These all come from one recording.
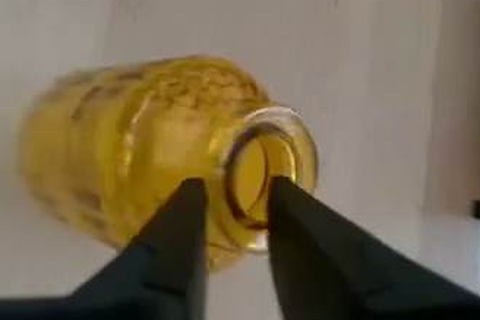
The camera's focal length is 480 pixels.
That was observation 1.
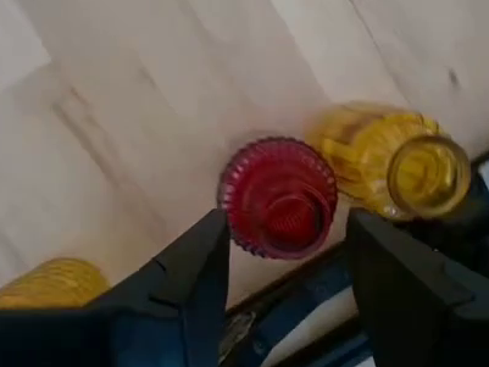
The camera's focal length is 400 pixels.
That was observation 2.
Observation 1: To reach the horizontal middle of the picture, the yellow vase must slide right.
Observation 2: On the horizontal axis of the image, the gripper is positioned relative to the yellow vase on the left.
